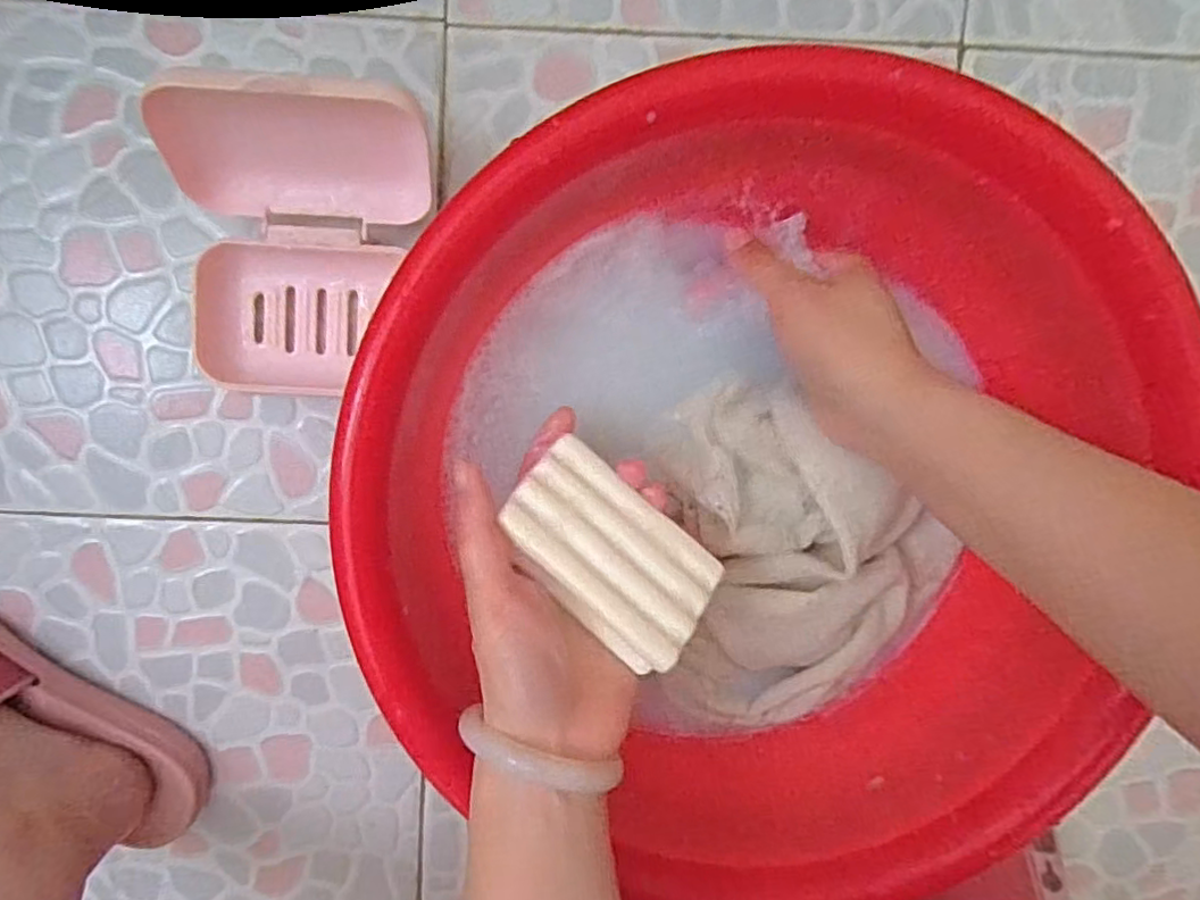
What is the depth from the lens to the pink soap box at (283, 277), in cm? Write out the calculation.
Edges: (287, 76), (287, 393)
Real span parallel to the image plane ≈ 16.5 cm
Span in the image = 393 - 76 = 317 px
Focal length ≈ 690 px
Distance = focal length × real span / span in the image = 690 × 16.5 / 317 = 35.9 cm
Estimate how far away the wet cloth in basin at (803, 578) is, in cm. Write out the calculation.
Edges: (785, 386), (785, 723)
Real span parallel to the image plane ≈ 17.8 cm
Span in the image = 723 - 386 = 337 px
Distance = focal length × real span / span in the image = 690 × 17.8 / 337 = 36.4 cm
